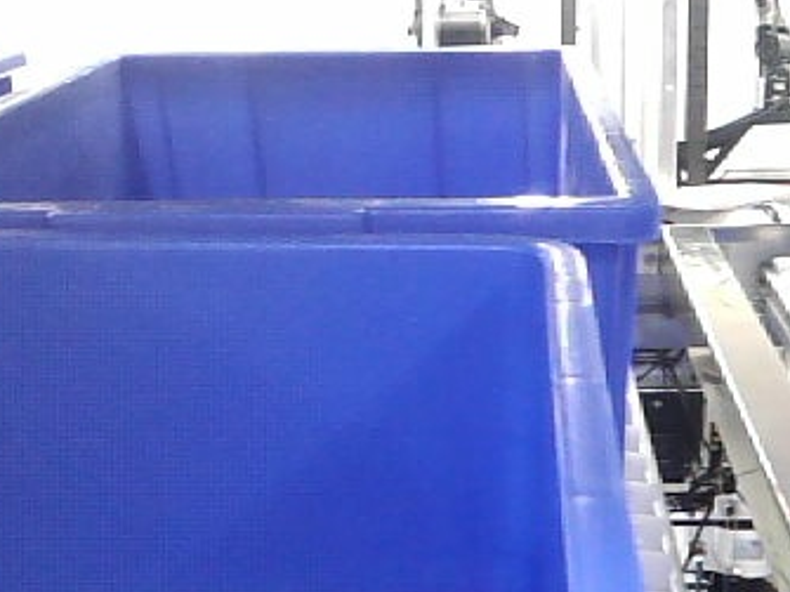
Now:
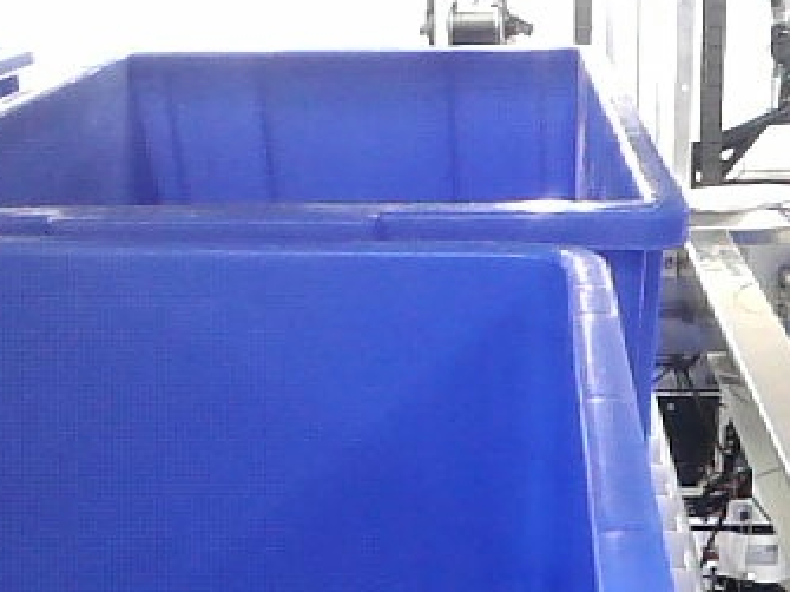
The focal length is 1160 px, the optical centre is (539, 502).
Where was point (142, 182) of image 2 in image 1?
[136, 179]
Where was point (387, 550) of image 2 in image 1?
[375, 533]
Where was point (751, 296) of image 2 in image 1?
[729, 291]
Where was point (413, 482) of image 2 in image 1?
[399, 467]
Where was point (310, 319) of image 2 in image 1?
[299, 310]
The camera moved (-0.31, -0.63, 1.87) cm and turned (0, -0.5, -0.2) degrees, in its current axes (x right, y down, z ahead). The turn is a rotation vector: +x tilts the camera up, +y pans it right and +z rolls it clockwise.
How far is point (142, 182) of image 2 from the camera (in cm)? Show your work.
In image 1: (136, 179)
Lens distortion: small
Corrected for the turn = (136, 179) rotated by (0, 0.5, 0.2) degrees = (148, 179)
Shift in x = 148 − 142 = 6 px, too small to triangulate
Depth by eye ≈ 82.7 cm
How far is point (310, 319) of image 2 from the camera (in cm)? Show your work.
In image 1: (299, 310)
Lens distortion: small
Corrected for the turn = (299, 310) rotated by (0, 0.5, 0.2) degrees = (310, 310)
Shift in y = 310 − 319 = -9 px, too small to triangulate
Depth by eye ≈ 42.6 cm
